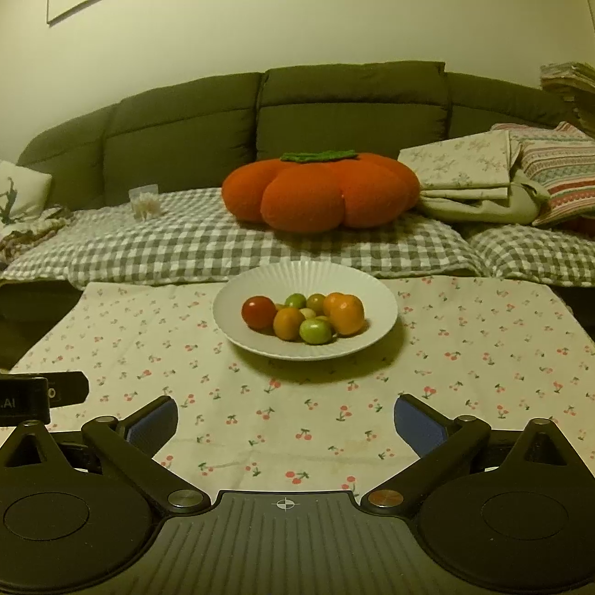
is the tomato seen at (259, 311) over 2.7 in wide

No.

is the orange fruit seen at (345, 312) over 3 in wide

No.

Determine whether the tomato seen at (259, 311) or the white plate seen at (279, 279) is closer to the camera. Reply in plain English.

The tomato is in front.

